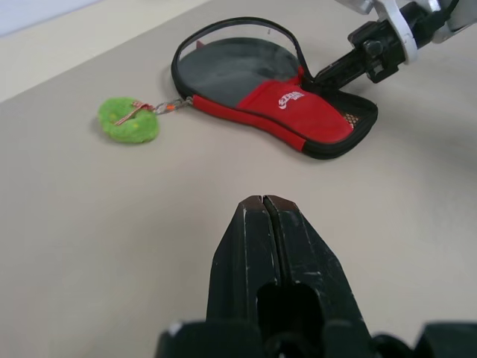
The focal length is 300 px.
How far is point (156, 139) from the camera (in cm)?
31.5
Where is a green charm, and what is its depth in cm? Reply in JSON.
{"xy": [139, 128], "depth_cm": 31.2}
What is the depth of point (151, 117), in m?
0.324
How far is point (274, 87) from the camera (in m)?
0.350
